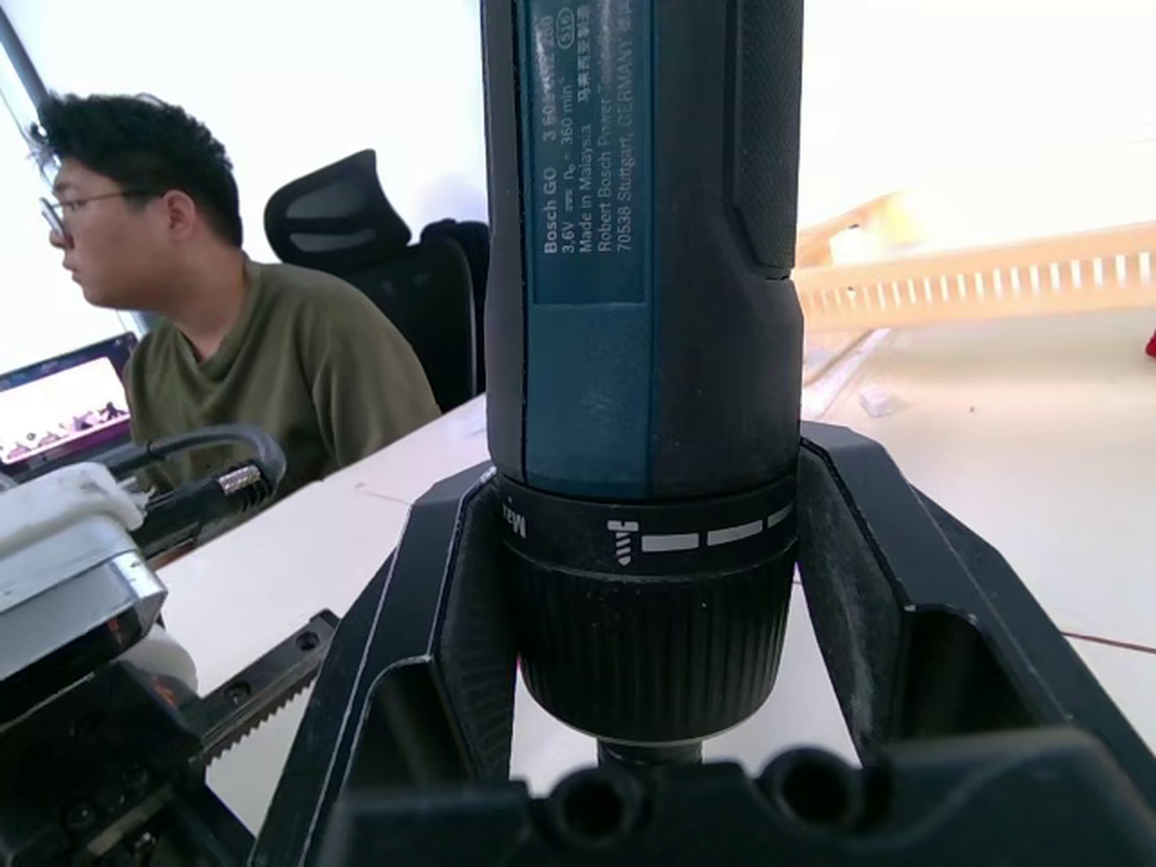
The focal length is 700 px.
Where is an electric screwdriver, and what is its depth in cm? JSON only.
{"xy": [643, 320], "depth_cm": 7.0}
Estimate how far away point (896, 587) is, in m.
0.062
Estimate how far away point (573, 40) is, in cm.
6.5
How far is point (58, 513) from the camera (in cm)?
9.5
